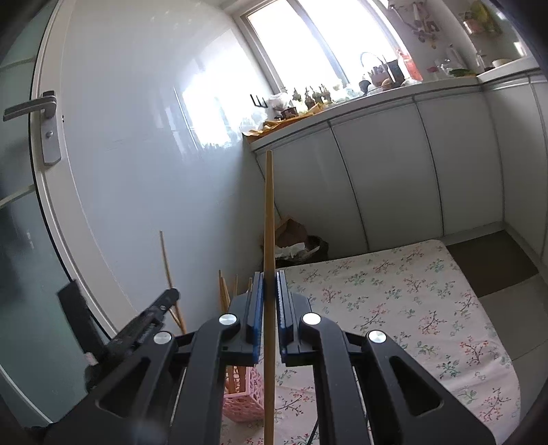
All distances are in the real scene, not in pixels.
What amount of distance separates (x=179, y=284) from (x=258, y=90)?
1.319 m

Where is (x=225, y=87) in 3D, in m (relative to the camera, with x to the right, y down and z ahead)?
(-0.236, -0.722, 0.904)

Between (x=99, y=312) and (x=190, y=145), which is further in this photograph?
(x=190, y=145)

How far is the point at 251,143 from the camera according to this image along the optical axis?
967 mm

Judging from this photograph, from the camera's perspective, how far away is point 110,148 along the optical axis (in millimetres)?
410

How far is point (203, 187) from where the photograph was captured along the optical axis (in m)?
0.696

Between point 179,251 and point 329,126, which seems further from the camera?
point 329,126

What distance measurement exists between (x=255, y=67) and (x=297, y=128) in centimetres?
95.9

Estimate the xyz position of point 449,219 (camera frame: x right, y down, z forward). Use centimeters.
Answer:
(81.4, -3.3, 70.4)

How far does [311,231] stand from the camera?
3.415 ft

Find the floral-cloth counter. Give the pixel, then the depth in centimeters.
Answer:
[394, 308], 34.0 centimeters

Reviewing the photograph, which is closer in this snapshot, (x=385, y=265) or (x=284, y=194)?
(x=385, y=265)

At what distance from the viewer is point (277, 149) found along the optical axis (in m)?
0.941

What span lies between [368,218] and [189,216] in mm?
743

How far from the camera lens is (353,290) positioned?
17.58 inches

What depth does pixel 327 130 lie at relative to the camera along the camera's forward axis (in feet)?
2.648

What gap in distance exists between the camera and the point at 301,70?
1288 mm

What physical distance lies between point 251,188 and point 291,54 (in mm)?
1253
